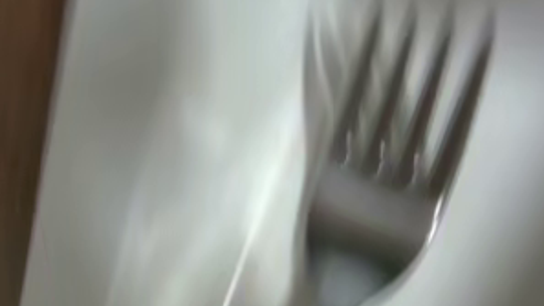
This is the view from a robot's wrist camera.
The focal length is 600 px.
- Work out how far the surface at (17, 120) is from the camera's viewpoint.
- Roughly 6.5 in.
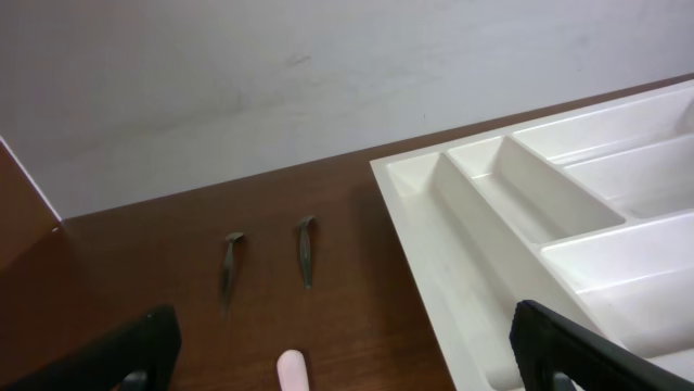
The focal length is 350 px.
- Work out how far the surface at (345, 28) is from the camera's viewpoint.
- Roughly 21.4 in.
